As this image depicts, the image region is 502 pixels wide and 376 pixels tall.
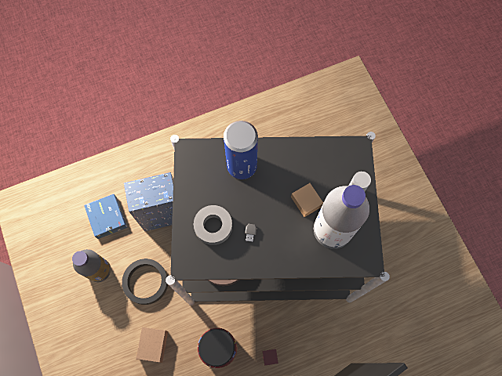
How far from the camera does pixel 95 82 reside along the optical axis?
2055 mm

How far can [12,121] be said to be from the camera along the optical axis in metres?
2.001

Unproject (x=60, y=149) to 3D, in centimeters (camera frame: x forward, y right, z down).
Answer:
(196.6, -71.2, -14.5)

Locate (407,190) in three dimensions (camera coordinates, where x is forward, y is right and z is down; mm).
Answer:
(1269, 376, 7)

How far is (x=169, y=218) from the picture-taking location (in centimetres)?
118.8

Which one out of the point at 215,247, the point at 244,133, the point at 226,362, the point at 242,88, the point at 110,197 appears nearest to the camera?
the point at 244,133

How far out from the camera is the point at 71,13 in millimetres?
2155

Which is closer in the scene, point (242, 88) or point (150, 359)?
point (150, 359)

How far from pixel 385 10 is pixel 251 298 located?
1491mm

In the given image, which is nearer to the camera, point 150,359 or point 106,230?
point 150,359

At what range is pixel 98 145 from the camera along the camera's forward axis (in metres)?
1.971

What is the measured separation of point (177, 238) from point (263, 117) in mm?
530

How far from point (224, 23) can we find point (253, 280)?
140.0 centimetres

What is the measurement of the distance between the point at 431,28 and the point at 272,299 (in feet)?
4.851

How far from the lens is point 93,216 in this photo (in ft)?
3.990

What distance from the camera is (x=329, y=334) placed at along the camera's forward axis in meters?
1.164

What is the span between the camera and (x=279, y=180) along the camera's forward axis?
929 mm
